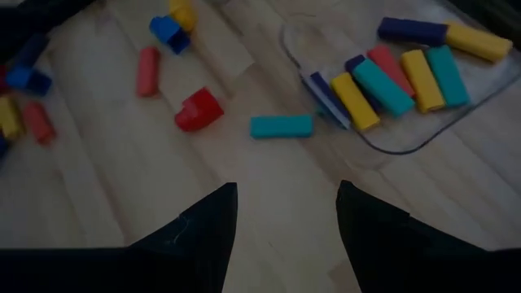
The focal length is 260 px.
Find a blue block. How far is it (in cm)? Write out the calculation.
Location: (422, 32)
Edges: (411, 41), (413, 20)
Apparent size = √((413 − 411)² + (41 − 20)²) = 21 px
Actual size ≈ 2.5 cm
Distance = focal length × actual size / apparent size = 260 × 2.5 / 21 = 31.0 cm
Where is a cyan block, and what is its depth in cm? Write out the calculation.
Location: (269, 126)
Edges: (250, 128), (312, 125)
Apparent size = √((312 − 250)² + (128 − 125)²) = 62 px
Actual size ≈ 7.5 cm
Distance = focal length × actual size / apparent size = 260 × 7.5 / 62 = 31.5 cm
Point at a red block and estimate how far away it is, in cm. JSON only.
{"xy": [149, 55], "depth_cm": 39.0}
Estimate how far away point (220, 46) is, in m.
0.391
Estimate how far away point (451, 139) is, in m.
0.295
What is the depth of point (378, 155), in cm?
30.5
